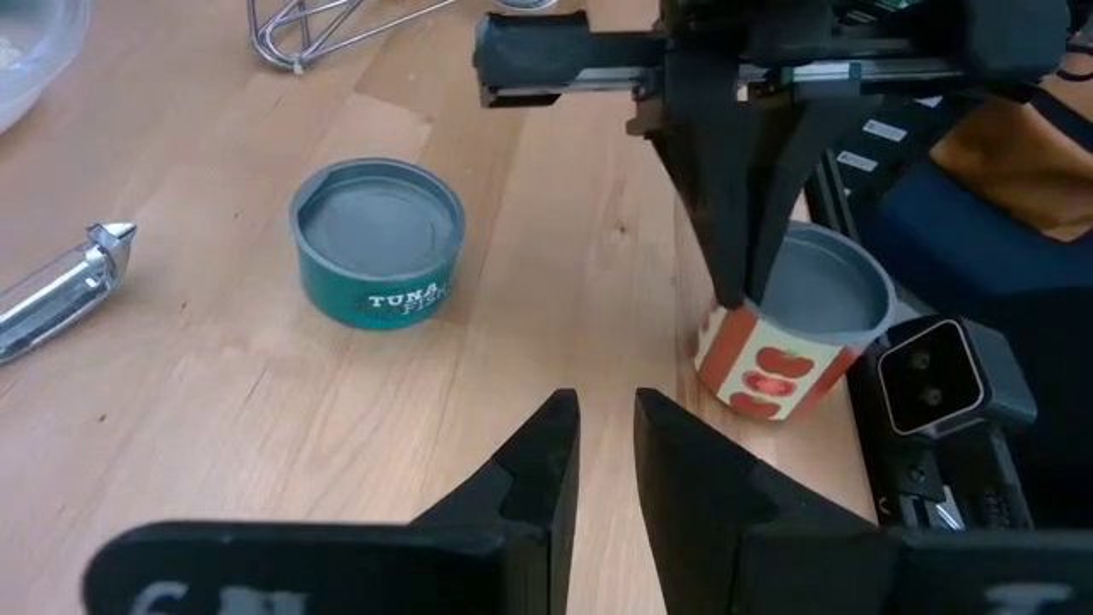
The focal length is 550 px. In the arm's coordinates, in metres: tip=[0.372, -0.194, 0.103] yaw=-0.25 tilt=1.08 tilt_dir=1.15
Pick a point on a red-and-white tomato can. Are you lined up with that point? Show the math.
Red-and-white tomato can: pixel (794, 333)
Where the gripper would land, going straight down: (486, 557)
Error right in the picture ≈ 0.092 m
Error up in the picture ≈ 0.067 m
Picture right, in the arm's axes = (cos(yaw), sin(yaw)) = (cos(-0.25), sin(-0.25)) = (0.969, -0.247)
Picture up, in the arm's axes = (-sin(yaw), cos(yaw)) = (0.247, 0.969)
Move = error right × picture right + error up × picture up = 0.092 × (0.969, -0.247) + 0.067 × (0.247, 0.969) = (0.106, 0.042) m
New position = tip + move = (0.372, -0.194) + (0.106, 0.042) = (0.478, -0.152) m
Distance to move = √(0.106² + 0.042²) = 0.114 m
Lined up (within 0.02 m)? 0.114 ≥ 0.02, so no
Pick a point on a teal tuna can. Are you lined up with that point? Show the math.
Teal tuna can: pixel (378, 240)
Where the gripper would land, going straight down: (486, 557)
Error right in the picture ≈ -0.058 m
Error up in the picture ≈ 0.103 m
Picture right, in the arm's axes = (cos(yaw), sin(yaw)) = (cos(-0.25), sin(-0.25)) = (0.969, -0.247)
Picture up, in the arm's axes = (-sin(yaw), cos(yaw)) = (0.247, 0.969)
Move = error right × picture right + error up × picture up = -0.058 × (0.969, -0.247) + 0.103 × (0.247, 0.969) = (-0.031, 0.114) m
New position = tip + move = (0.372, -0.194) + (-0.031, 0.114) = (0.341, -0.080) m
Distance to move = √((-0.031)² + 0.114²) = 0.118 m
Lined up (within 0.02 m)? 0.118 ≥ 0.02, so no
